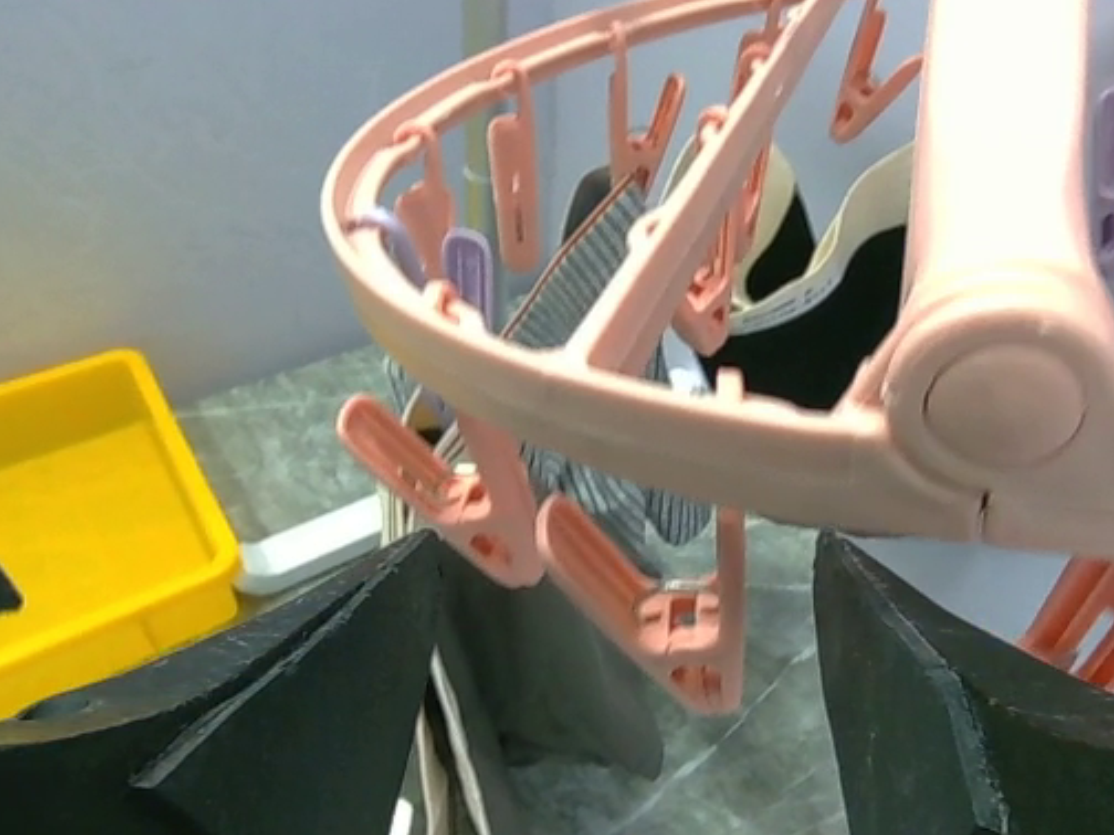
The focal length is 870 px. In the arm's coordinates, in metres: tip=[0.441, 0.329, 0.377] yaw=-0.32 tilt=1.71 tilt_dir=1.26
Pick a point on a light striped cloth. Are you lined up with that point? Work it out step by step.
Light striped cloth: pixel (575, 277)
Going straight down, the gripper lands at: (621, 569)
Offset right in the picture ≈ -0.024 m
Offset up in the picture ≈ 0.233 m
Picture right, in the arm's axes = (cos(yaw), sin(yaw)) = (cos(-0.32), sin(-0.32)) = (0.949, -0.315)
Picture up, in the arm's axes = (-sin(yaw), cos(yaw)) = (0.315, 0.949)
Move = offset right · picture right + offset up · picture up = -0.024 · (0.949, -0.315) + 0.233 · (0.315, 0.949) = (0.051, 0.229) m
Target = tip + move = (0.441, 0.329) + (0.051, 0.229) = (0.492, 0.558) m
Length of the move = √(0.051² + 0.229²) = 0.235 m
Lined up (within 0.02 m)? 0.235 ≥ 0.02, so no
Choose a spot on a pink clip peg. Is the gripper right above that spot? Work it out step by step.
Pink clip peg: pixel (511, 131)
Going straight down, the gripper lands at: (621, 569)
Offset right in the picture ≈ -0.046 m
Offset up in the picture ≈ 0.209 m
Picture right, in the arm's axes = (cos(yaw), sin(yaw)) = (cos(-0.32), sin(-0.32)) = (0.949, -0.315)
Picture up, in the arm's axes = (-sin(yaw), cos(yaw)) = (0.315, 0.949)
Move = offset right · picture right + offset up · picture up = -0.046 · (0.949, -0.315) + 0.209 · (0.315, 0.949) = (0.022, 0.213) m
Target = tip + move = (0.441, 0.329) + (0.022, 0.213) = (0.463, 0.542) m
Length of the move = √(0.022² + 0.213²) = 0.214 m
Lined up (within 0.02 m)? 0.214 ≥ 0.02, so no
